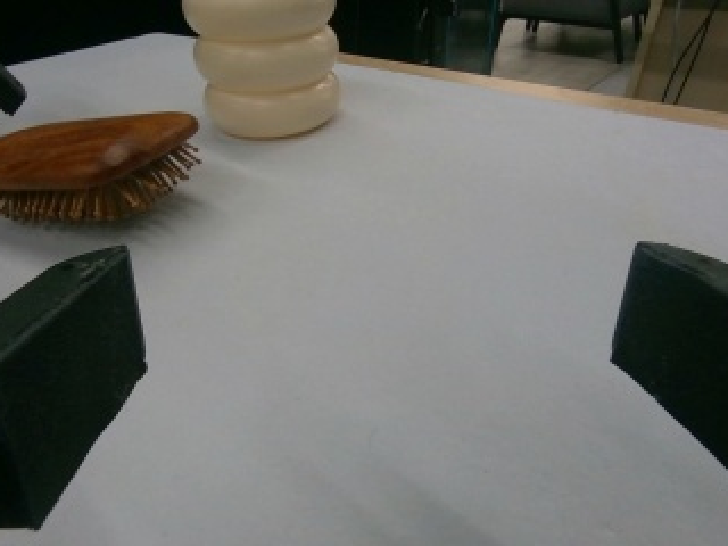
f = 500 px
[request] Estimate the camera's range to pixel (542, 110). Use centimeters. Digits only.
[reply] 38.5
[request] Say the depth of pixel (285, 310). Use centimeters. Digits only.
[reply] 20.7
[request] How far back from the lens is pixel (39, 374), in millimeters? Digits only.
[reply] 63
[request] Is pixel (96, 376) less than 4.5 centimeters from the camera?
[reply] nope
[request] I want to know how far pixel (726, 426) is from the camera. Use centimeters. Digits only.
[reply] 7.6
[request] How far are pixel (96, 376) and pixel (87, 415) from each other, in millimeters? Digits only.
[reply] 6
